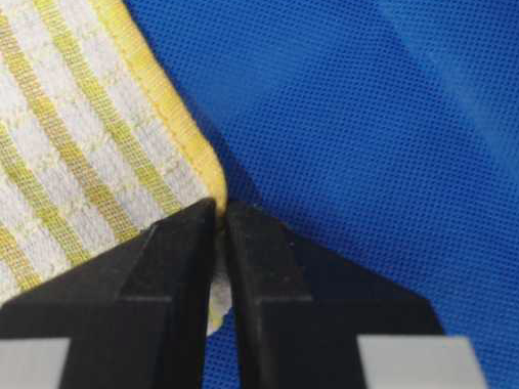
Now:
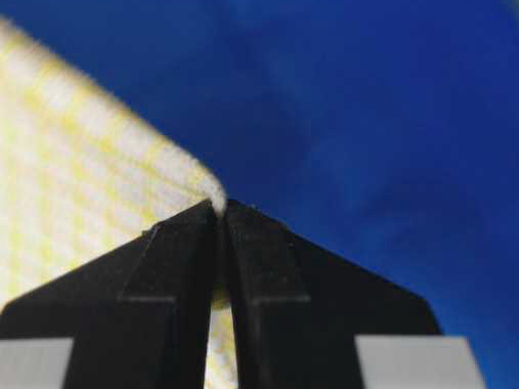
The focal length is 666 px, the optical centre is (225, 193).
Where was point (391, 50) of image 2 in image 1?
out of view
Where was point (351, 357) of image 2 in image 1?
on the gripper
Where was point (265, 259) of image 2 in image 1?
on the gripper
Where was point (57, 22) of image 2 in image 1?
out of view
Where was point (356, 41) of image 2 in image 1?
out of view
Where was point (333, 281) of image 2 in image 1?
on the gripper
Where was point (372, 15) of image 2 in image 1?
out of view
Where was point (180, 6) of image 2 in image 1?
out of view
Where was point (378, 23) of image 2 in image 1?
out of view
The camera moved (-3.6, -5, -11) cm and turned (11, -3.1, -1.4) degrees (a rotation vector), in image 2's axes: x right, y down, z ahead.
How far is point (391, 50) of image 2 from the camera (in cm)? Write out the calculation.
Same point in image 1: out of view, so can't triangulate
Depth ≈ 31.2 cm
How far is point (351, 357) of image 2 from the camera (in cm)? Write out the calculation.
Same point in image 1: it moves with the camera, so can't triangulate
Depth ≈ 7.4 cm
